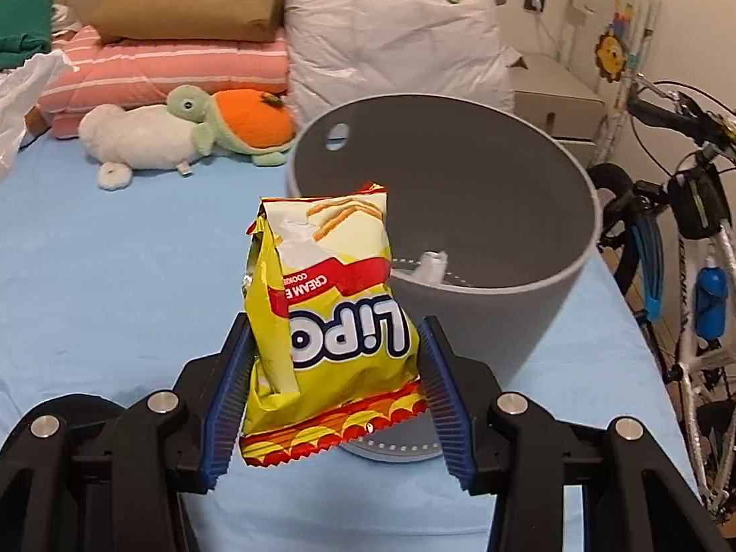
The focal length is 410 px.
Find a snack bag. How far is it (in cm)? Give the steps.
Pixel: (335, 373)
Endpoints: (254, 334), (404, 315)
Span in pixels = √((404 - 254)² + (334 - 315)²) = 151 px
Physical span ≈ 4.1 cm
Depth = focal length × physical span / span in pixels = 410 × 4.1 / 151 = 11.1 cm
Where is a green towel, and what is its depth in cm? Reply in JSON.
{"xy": [9, 27], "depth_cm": 75.7}
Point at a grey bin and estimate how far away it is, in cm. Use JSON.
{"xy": [479, 187], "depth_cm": 37.4}
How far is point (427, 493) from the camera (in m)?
0.338
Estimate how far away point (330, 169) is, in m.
0.350
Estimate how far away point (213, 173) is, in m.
0.717
